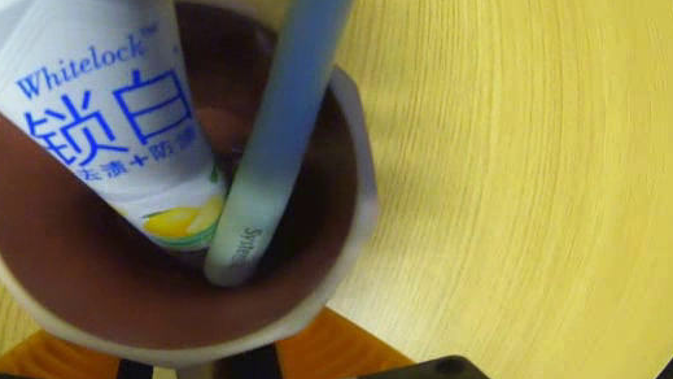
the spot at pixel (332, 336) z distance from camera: 103 millimetres.
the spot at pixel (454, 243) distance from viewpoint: 177 millimetres.
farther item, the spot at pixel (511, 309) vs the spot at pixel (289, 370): The spot at pixel (511, 309).
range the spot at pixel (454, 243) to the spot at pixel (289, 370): 107 millimetres.
